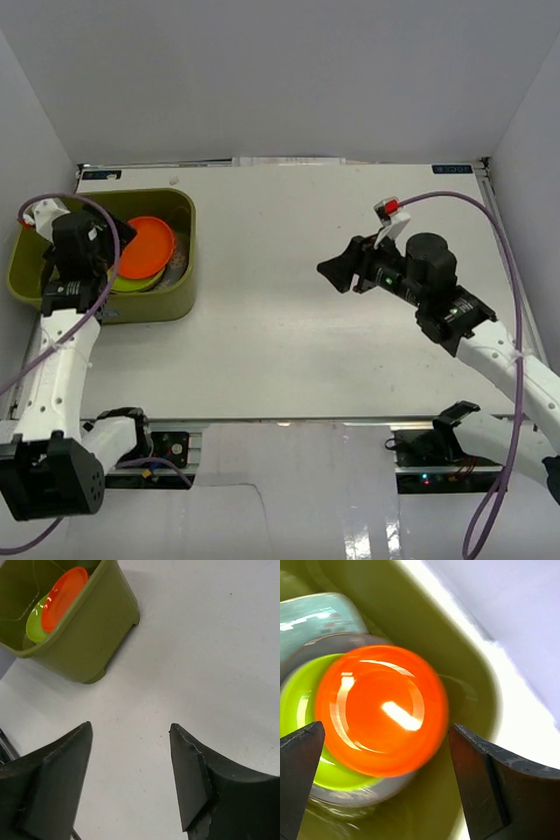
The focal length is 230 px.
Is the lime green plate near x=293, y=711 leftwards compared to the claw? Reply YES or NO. YES.
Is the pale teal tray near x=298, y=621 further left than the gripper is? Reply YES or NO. YES.
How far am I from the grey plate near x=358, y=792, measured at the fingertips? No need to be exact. 16 centimetres.
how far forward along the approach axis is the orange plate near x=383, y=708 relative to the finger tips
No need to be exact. 8 centimetres.
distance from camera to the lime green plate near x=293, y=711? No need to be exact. 23 centimetres.
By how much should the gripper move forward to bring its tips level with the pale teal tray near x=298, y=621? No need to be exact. 17 centimetres.
